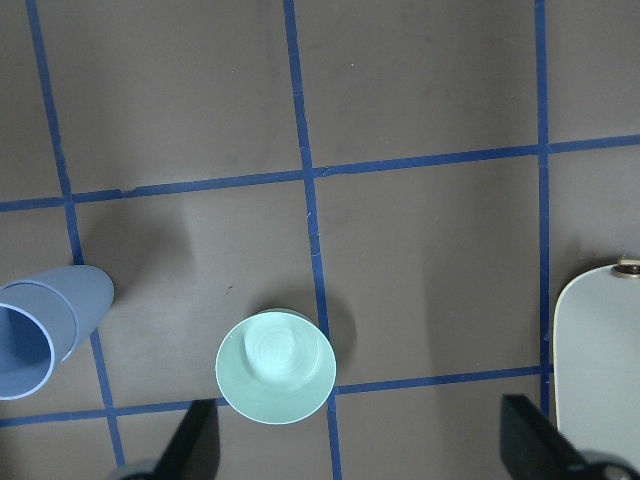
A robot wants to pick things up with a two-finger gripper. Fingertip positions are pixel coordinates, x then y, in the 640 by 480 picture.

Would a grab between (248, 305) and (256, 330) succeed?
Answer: Yes

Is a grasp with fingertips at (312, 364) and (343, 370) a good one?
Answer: Yes

